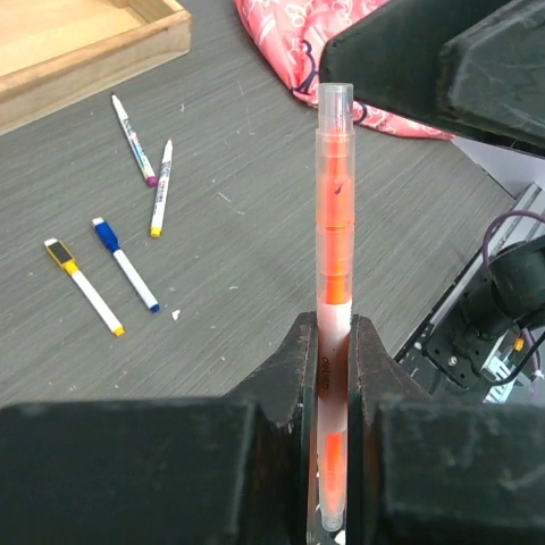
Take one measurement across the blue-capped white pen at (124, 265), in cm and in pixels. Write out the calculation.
Physical size ≈ 11.2 cm
Edges: (95, 218), (154, 311)
Apparent size = √((154 − 95)² + (311 − 218)²) = 110 px
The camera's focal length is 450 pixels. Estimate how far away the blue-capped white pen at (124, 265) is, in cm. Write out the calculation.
Depth = focal length × physical size / apparent size = 450 × 11.2 / 110 = 45.8 cm
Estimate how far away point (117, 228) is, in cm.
44.7
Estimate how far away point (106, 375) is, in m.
0.385
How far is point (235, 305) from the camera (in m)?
0.458
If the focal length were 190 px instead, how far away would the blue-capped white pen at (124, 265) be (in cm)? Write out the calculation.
Depth = focal length × physical size / apparent size = 190 × 11.2 / 110 = 19.3 cm
